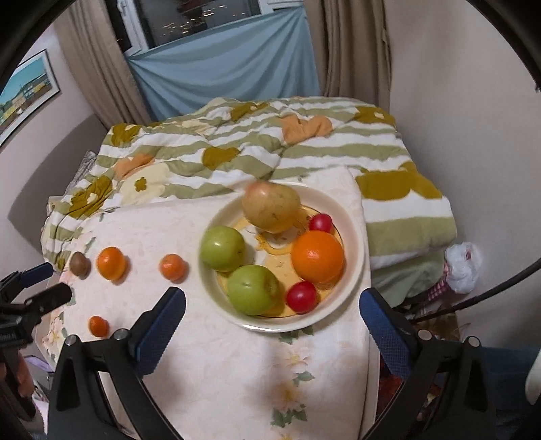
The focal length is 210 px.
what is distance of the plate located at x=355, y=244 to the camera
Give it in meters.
0.220
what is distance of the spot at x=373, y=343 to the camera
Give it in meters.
0.165
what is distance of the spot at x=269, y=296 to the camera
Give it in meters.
0.189
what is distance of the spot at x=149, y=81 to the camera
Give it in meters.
1.068
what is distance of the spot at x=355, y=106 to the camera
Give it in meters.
0.828
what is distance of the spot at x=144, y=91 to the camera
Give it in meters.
1.127
